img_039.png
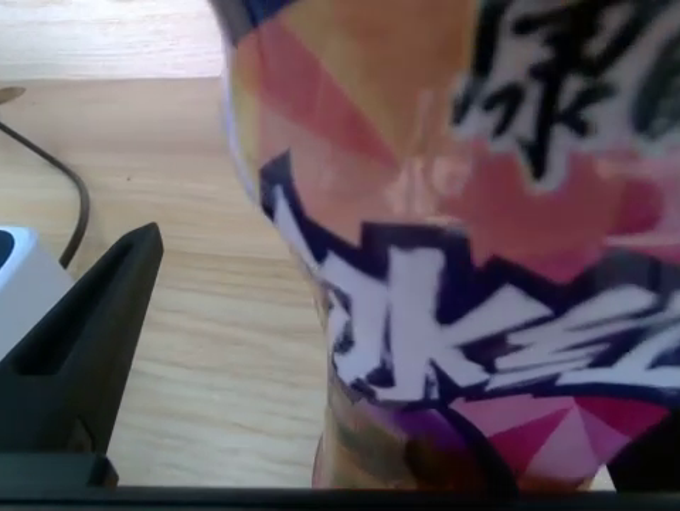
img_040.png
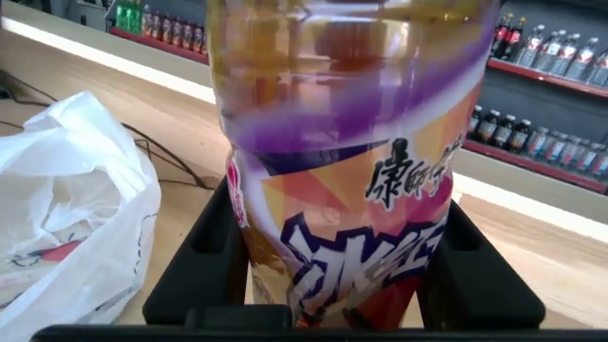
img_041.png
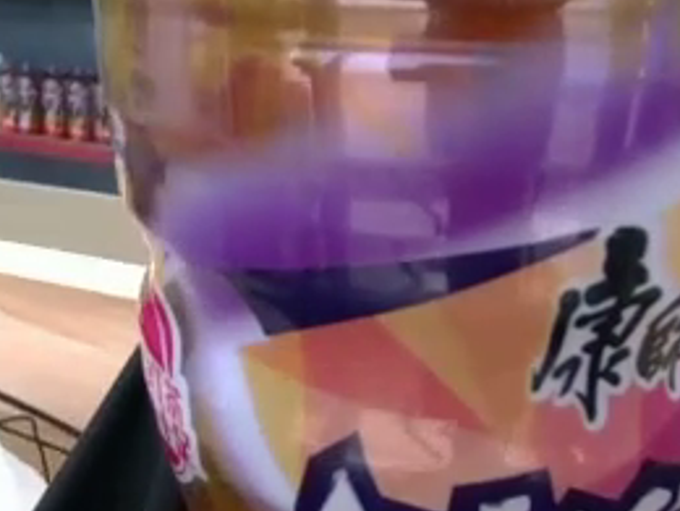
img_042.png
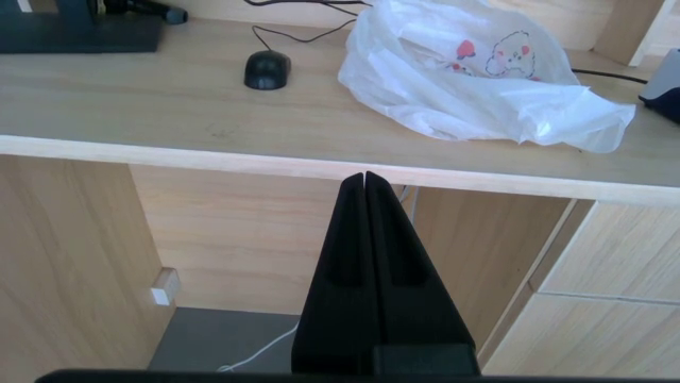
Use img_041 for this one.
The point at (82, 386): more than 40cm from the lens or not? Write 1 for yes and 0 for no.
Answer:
1
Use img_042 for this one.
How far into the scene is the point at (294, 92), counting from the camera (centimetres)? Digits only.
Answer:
41.3
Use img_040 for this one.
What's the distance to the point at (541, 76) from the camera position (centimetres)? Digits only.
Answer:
139.7
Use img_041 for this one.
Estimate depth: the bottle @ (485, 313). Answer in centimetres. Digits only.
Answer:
6.2
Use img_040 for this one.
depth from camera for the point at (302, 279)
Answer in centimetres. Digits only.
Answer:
7.7
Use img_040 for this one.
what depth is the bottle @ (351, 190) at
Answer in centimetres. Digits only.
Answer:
6.5
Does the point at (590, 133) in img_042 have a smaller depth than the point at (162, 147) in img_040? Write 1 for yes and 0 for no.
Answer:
1
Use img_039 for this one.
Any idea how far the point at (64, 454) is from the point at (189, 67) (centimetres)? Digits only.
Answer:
35.5
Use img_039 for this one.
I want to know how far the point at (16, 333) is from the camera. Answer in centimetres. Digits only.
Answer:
12.9
